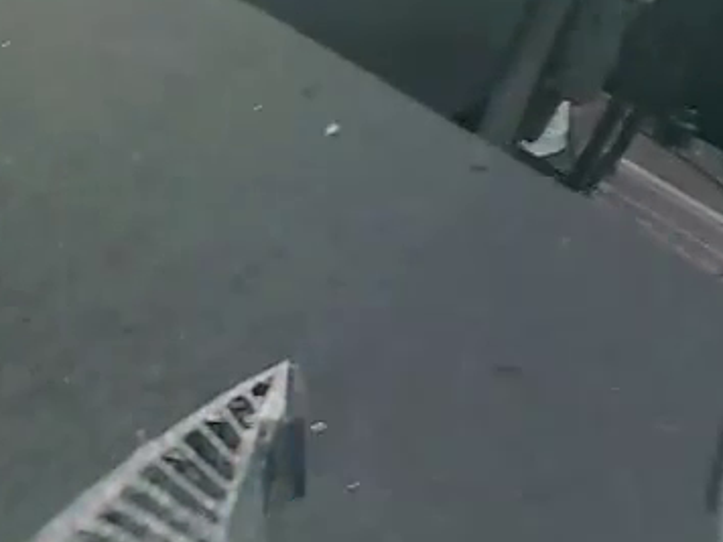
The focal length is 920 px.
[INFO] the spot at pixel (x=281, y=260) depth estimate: 0.416 metres.
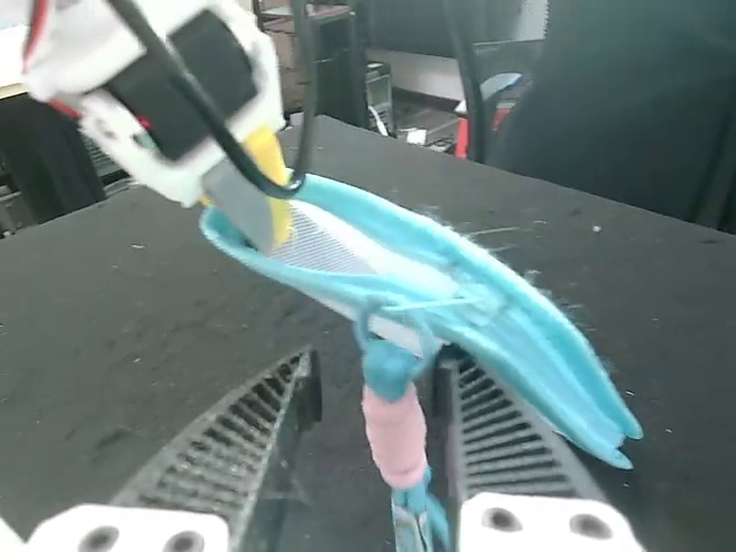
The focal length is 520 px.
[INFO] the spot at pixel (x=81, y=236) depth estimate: 0.514 metres.
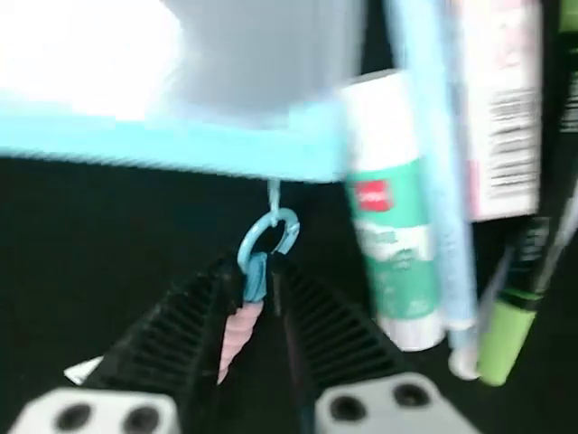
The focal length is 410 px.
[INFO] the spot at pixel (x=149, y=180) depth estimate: 0.131 metres.
